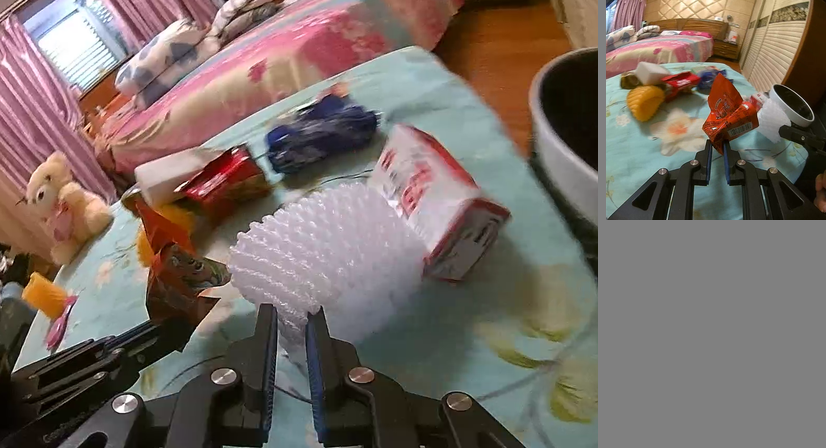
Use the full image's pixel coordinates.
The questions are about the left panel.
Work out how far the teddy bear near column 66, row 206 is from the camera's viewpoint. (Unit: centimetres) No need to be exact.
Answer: 50 cm, roughly.
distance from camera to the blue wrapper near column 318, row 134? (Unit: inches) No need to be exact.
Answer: The blue wrapper near column 318, row 134 sits about 9 in away.
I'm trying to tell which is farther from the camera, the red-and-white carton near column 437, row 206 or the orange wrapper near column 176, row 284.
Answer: The orange wrapper lies farther out.
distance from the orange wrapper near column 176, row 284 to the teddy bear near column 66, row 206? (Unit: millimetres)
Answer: Straight line: 493 mm.
